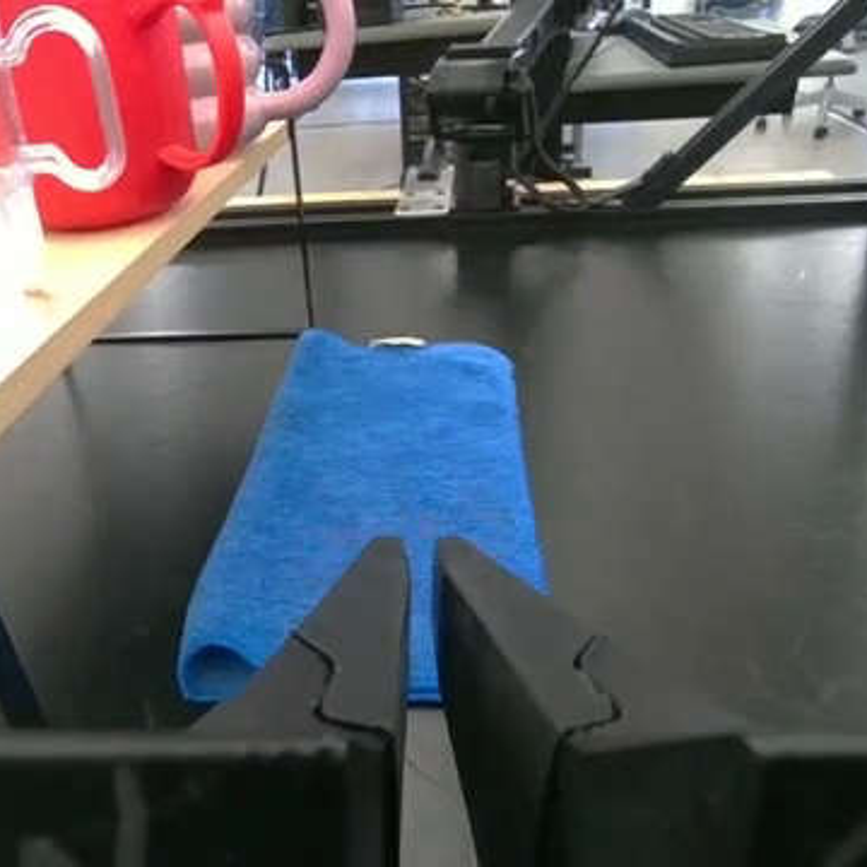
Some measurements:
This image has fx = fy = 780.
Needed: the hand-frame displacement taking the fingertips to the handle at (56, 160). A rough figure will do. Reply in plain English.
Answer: Getting the fingertips onto the handle at (56, 160) requires moving 9 cm to the left, 6 cm up and 13 cm forward.
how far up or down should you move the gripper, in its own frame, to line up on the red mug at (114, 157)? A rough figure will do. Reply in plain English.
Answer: The TCP, moving up or down in gripper coordinates to center on the red mug at (114, 157), needs to go 6 cm up.
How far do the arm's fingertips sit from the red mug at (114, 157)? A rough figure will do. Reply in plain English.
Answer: Distance from the claw tips to the red mug at (114, 157) is estimated at 16 cm.
